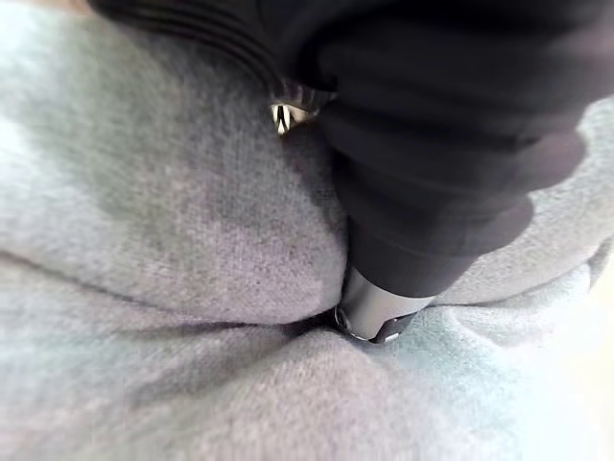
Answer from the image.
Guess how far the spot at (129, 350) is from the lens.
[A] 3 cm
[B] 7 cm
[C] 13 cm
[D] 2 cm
B
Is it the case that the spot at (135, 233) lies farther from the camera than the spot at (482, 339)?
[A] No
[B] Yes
A
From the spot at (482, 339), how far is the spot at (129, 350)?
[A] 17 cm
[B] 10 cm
B
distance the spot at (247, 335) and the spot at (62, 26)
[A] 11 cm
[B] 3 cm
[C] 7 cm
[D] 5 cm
C
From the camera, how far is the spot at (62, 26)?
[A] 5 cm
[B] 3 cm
A
